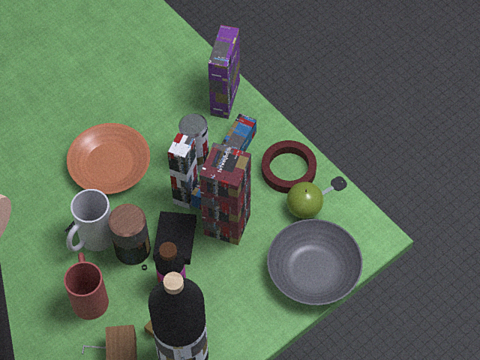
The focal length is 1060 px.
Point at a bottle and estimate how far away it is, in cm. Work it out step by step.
Pixel: (178, 319)
Opposite edges: (150, 319), (205, 314)
Apparent size = sqrt((205 - 150)^2 + (319 - 314)^2) = 55 px
Real size: about 8.6 cm
Depth = focal length * real size / apparent size = 1060 * 8.6 / 55 = 165.7 cm
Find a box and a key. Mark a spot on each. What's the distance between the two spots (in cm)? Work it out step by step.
Box: pixel (176, 232), depth: about 195.8 cm
Key: pixel (336, 184), depth: about 203.4 cm
Difference across the image: about 31.4 cm
Depth difference = 203.4 - 195.8 = 7.6 cm
Distance = sqrt(difference across the image^2 + depth difference^2) = sqrt(31.4^2 + 7.6^2) = 32.3 cm
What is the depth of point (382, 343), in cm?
284.2
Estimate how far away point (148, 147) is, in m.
2.056
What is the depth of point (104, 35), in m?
2.222
